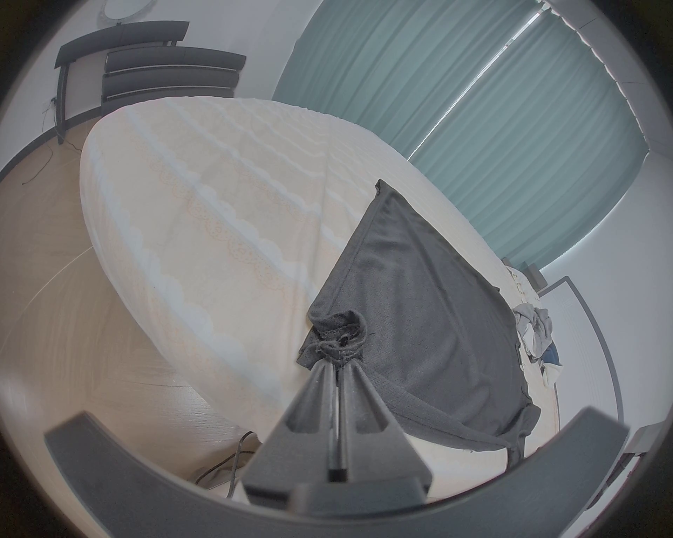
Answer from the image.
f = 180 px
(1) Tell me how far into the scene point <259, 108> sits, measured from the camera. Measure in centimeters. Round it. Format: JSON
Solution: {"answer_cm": 32}
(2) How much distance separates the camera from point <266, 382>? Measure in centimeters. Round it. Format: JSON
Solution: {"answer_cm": 10}
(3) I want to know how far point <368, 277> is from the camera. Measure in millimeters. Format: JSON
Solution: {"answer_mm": 196}
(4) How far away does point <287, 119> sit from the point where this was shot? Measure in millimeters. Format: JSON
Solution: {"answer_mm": 368}
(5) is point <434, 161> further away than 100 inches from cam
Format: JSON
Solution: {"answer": false}
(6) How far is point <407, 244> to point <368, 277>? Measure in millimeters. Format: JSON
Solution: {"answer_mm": 139}
